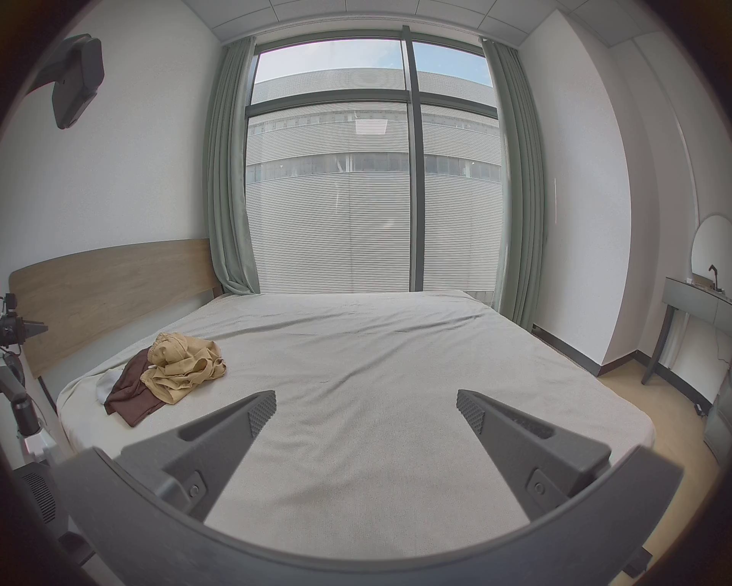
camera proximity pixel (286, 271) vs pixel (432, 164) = pixel (432, 164)
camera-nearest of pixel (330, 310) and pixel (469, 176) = pixel (330, 310)
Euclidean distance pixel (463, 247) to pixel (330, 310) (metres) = 1.12
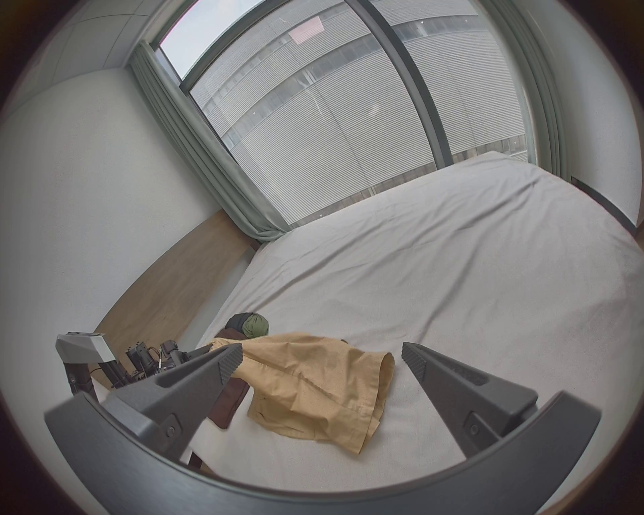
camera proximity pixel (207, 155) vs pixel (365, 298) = pixel (365, 298)
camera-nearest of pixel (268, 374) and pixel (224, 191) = pixel (268, 374)
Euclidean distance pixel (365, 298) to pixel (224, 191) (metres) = 1.30
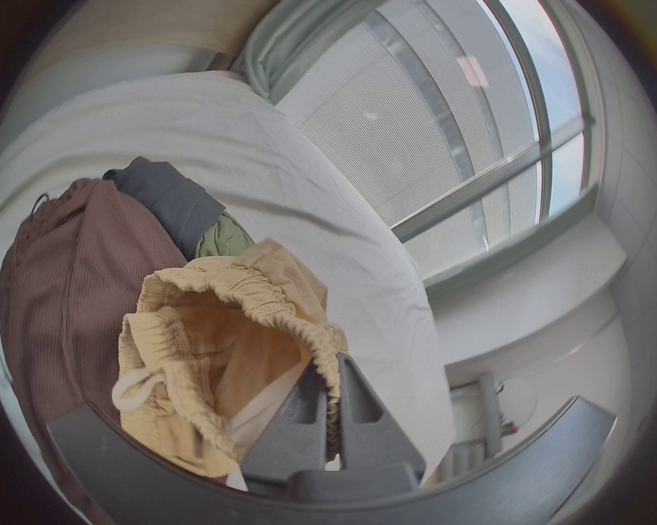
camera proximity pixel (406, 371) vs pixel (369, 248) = pixel (406, 371)
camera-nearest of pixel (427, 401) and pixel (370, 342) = pixel (370, 342)
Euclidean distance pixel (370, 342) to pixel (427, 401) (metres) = 0.46
